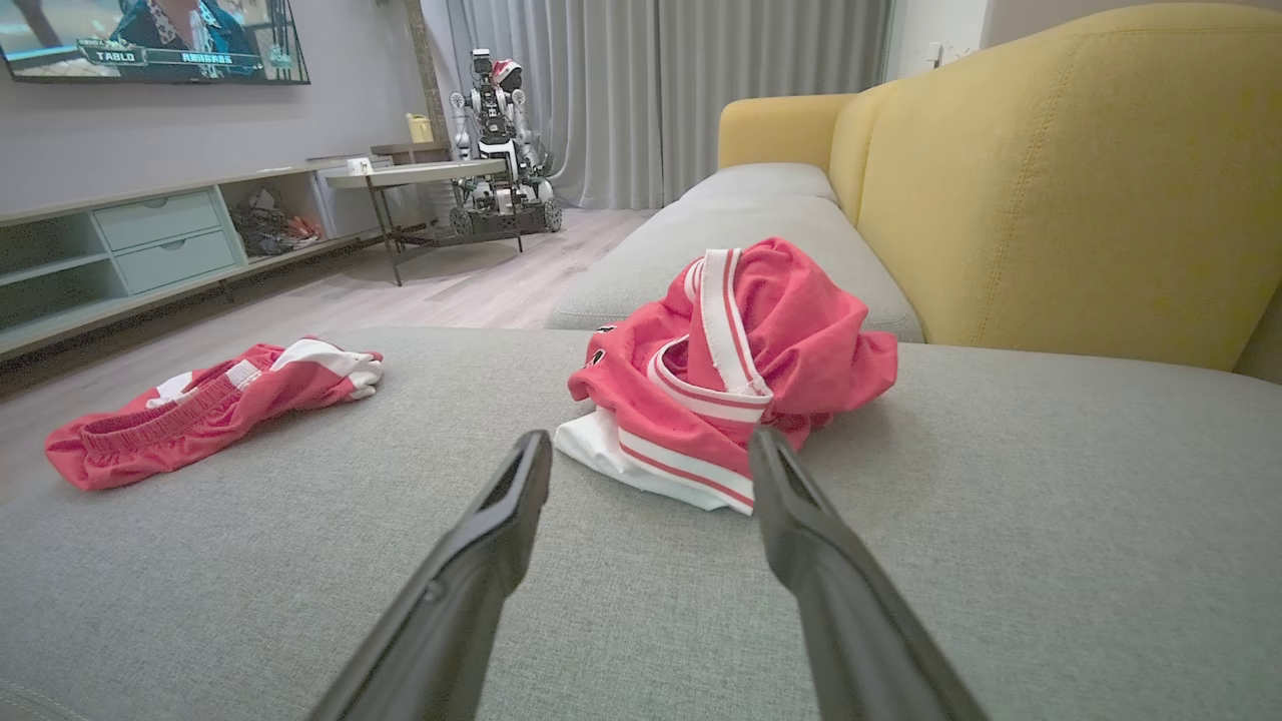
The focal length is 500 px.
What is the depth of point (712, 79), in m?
3.34
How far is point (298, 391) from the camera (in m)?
0.39
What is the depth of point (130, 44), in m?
1.74
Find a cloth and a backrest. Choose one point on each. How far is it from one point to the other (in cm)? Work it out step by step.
Cloth: at (732, 356), depth ≈ 28.5 cm
Backrest: at (1062, 176), depth ≈ 48.3 cm
Difference across the image ≈ 42.3 cm
Depth difference = 48.3 - 28.5 = 19.8 cm
Distance = √(difference across the image² + depth difference²) = √(42.3² + 19.8²) = 46.7 cm
